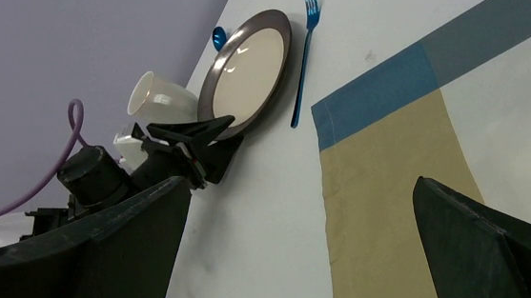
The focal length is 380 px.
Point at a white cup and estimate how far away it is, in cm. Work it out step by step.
Pixel: (159, 100)
Opposite edges: (133, 90), (197, 114)
Span in pixels = √((197 - 133)² + (114 - 90)²) = 68 px
Actual span ≈ 11.9 cm
Distance = focal length · actual span / span in pixels = 380 · 11.9 / 68 = 66.5 cm
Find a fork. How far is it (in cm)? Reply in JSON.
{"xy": [314, 9], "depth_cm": 54.5}
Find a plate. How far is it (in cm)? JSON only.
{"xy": [246, 71], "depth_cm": 62.8}
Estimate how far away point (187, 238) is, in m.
0.564
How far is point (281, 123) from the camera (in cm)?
50.5
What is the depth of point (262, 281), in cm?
41.7
